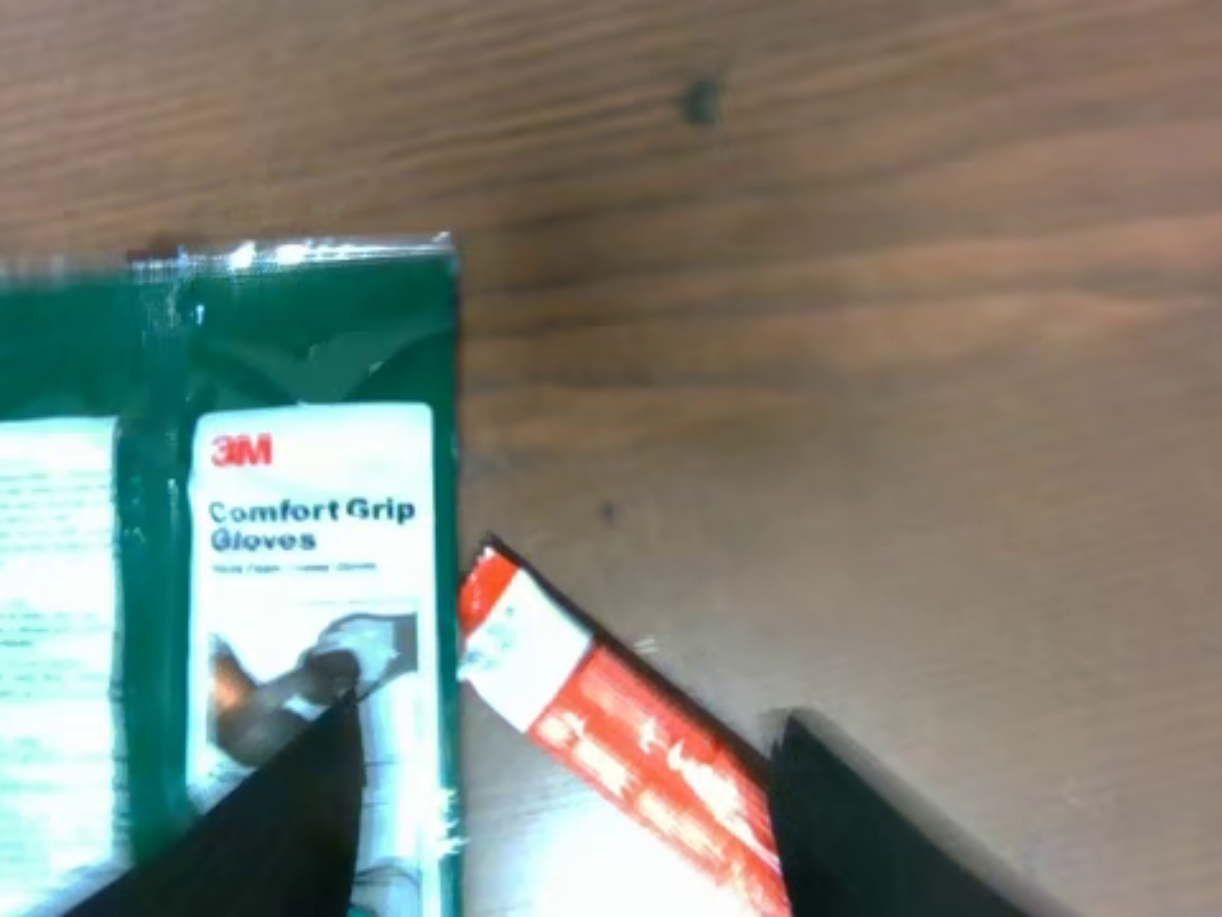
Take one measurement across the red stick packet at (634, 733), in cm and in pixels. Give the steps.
Physical size: about 3.2 cm
Endpoints: (593, 784), (672, 688)
Size in pixels = sqrt((672 - 593)^2 + (784 - 688)^2) = 124 px
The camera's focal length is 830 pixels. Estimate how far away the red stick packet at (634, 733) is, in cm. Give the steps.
Distance = focal length * physical size / size in pixels = 830 * 3.2 / 124 = 21.4 cm
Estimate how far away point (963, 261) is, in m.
0.211
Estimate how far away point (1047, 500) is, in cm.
20.6
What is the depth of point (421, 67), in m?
0.223
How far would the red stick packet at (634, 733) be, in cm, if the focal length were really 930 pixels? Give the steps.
Distance = focal length * physical size / size in pixels = 930 * 3.2 / 124 = 24.0 cm
